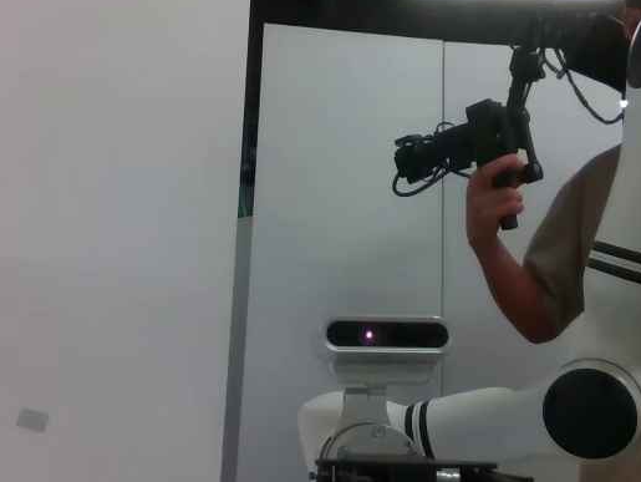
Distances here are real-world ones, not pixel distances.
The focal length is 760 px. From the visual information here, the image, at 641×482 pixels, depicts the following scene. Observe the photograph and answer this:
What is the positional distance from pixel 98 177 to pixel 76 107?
0.085m

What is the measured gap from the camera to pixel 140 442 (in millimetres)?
796

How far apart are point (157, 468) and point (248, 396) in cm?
52.1

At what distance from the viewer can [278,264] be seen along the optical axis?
4.537 feet

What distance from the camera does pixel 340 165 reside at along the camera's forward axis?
1.444m

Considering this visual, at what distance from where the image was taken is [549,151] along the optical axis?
149.7cm

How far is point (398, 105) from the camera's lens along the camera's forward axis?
58.75 inches

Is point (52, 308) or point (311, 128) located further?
point (311, 128)

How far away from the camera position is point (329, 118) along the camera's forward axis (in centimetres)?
146.4

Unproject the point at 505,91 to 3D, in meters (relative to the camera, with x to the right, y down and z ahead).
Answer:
(0.375, -0.303, 1.532)

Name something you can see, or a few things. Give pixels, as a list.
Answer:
- person (586, 241)

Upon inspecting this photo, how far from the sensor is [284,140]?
56.79 inches

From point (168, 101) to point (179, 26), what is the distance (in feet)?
0.315

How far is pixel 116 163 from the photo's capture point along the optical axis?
2.783 feet

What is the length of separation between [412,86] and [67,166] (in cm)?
84.3

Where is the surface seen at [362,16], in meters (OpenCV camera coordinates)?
(0.221, -1.170, 3.947)

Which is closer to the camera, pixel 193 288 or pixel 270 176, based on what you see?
pixel 193 288

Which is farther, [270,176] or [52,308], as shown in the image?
[270,176]
